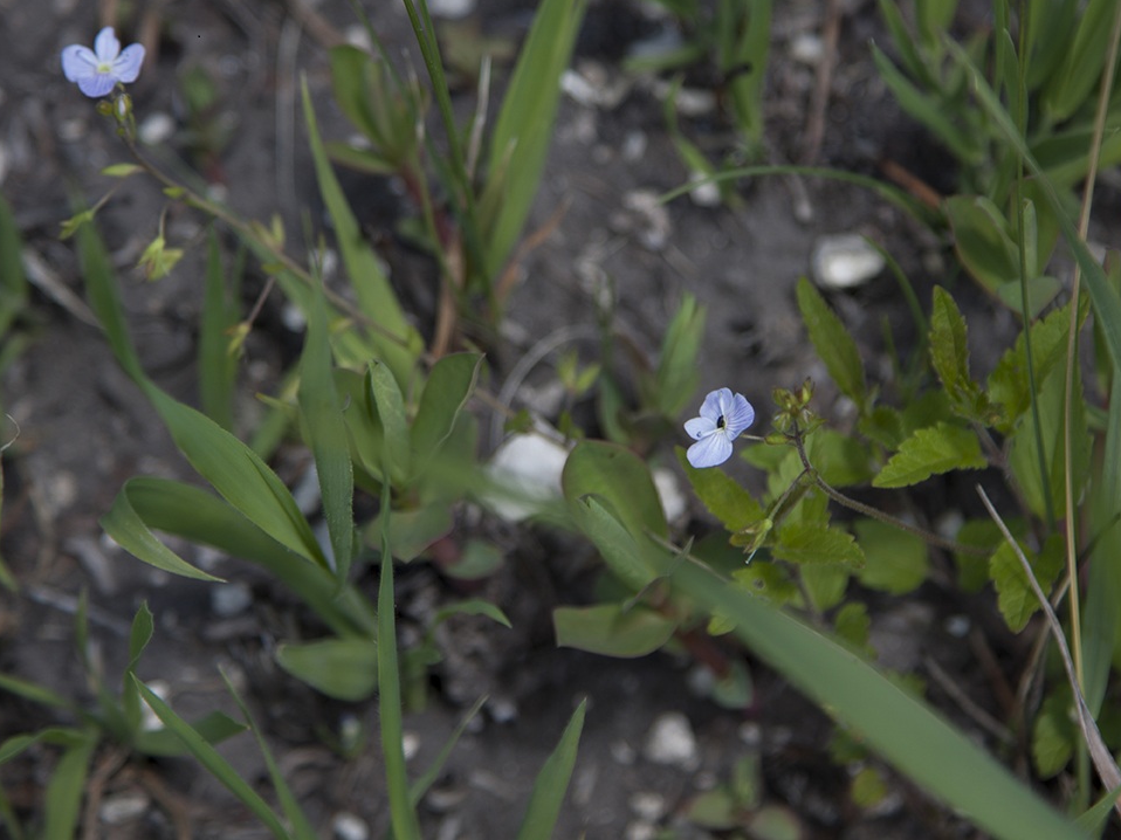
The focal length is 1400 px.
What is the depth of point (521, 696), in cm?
21.1
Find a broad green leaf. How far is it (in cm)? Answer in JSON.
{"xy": [329, 435], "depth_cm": 16.7}
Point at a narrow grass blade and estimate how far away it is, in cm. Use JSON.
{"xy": [362, 262], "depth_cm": 20.8}
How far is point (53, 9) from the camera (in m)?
0.252
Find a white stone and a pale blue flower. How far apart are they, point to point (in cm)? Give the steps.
White stone: pixel (525, 475), depth ≈ 21.5 cm
Pale blue flower: pixel (102, 64), depth ≈ 18.4 cm
Gap in the image plane ≈ 7.8 cm
Depth gap = 21.5 - 18.4 = 3.1 cm
Total distance = √(gap in the image plane² + depth gap²) = √(7.8² + 3.1²) = 8.4 cm
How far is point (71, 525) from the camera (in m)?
0.226
